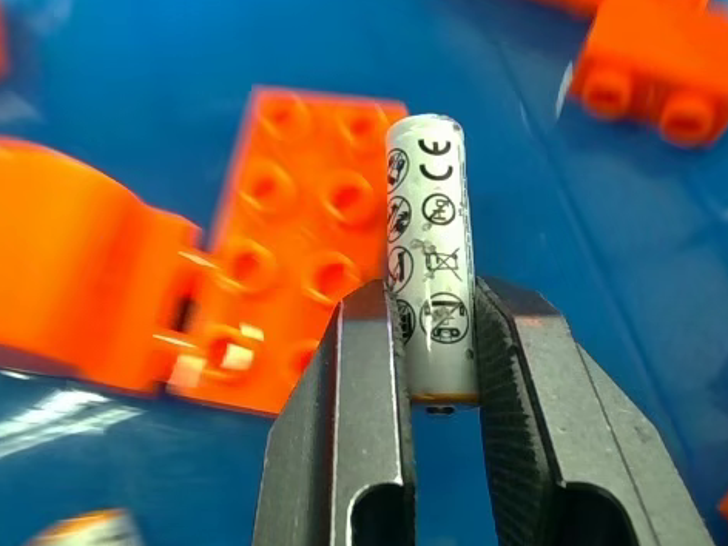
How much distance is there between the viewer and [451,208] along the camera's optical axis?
0.337 feet

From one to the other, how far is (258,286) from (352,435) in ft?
0.15

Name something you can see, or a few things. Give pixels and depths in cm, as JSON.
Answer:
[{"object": "battery", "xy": [428, 224], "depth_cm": 10.1}]

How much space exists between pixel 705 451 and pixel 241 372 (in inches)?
3.22

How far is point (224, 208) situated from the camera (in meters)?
0.12

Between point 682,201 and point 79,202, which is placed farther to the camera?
point 682,201

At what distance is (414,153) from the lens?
0.11 meters

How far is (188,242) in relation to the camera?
0.11m

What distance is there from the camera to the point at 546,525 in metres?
0.06

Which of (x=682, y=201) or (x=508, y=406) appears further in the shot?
(x=682, y=201)

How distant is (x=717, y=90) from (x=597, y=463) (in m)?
0.09

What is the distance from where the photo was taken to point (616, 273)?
12.0 cm

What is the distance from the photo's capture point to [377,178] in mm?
114

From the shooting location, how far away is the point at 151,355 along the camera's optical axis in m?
0.10

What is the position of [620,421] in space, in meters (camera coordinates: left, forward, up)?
(-0.027, 0.066, -0.016)

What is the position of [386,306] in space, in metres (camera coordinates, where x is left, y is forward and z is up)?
(-0.003, 0.088, -0.005)

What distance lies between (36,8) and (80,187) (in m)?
0.08

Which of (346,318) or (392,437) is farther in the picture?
(346,318)
